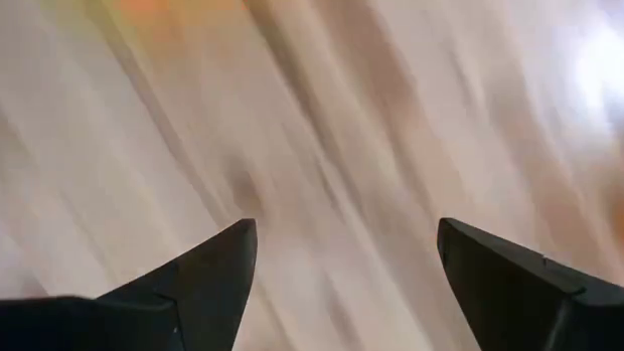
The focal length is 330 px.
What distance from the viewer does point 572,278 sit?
64 millimetres

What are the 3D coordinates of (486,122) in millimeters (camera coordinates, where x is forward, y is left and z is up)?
(259, -141, 43)

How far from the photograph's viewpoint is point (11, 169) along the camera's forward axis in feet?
0.767

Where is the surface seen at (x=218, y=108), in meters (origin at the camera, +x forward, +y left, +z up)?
(0.244, 0.069, 0.050)

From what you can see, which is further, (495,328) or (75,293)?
(75,293)

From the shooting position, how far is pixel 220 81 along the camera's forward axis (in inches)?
9.63

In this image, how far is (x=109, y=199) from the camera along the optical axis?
0.238 meters

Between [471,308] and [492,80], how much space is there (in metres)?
0.229

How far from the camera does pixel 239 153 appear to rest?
245 millimetres

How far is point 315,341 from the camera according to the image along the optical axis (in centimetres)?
24.8

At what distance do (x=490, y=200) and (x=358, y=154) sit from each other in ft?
0.375

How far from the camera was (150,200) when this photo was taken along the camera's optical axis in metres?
0.240

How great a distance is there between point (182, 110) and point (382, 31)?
164mm

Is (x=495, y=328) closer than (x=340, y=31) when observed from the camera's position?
Yes

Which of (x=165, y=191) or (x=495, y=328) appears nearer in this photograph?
(x=495, y=328)

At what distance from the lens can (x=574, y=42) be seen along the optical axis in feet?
0.867

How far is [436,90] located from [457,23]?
0.187ft

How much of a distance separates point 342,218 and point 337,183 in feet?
0.089

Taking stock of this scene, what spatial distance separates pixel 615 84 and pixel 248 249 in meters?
0.338

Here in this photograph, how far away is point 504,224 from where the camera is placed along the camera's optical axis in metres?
0.260

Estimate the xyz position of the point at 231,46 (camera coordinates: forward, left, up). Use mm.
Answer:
(245, 60, 96)
